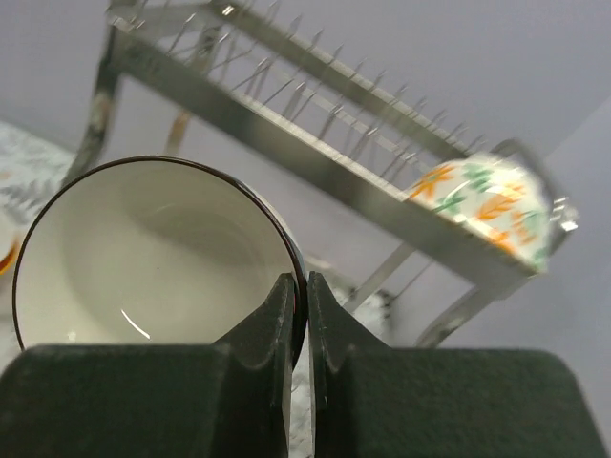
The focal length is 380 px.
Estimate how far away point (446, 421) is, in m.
0.030
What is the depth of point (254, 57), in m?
0.556
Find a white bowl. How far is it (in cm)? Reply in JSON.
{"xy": [156, 250], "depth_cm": 17.2}
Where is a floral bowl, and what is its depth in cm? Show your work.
Pixel: (484, 193)
Edges: (437, 167), (549, 231)
Apparent size = √((549 - 437)² + (231 - 167)²) = 129 px
Real size ≈ 8.4 cm
Distance = focal length × real size / apparent size = 380 × 8.4 / 129 = 24.7 cm
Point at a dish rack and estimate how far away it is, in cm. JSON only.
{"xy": [236, 71], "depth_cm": 57.6}
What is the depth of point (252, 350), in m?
0.075
